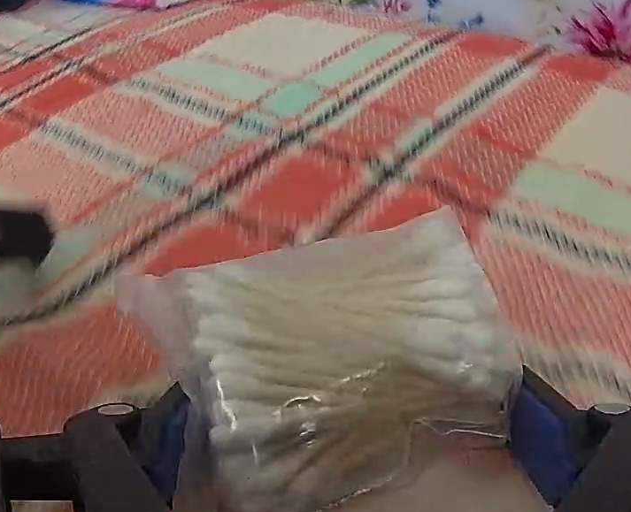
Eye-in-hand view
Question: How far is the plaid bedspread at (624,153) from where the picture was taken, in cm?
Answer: Approximately 23.5 cm

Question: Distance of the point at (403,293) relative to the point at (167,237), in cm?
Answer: Approximately 9.9 cm

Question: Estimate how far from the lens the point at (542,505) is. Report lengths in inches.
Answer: Approximately 5.1 in

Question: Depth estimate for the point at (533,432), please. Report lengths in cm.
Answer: Approximately 10.9 cm

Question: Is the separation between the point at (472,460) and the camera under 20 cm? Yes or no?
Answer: Yes

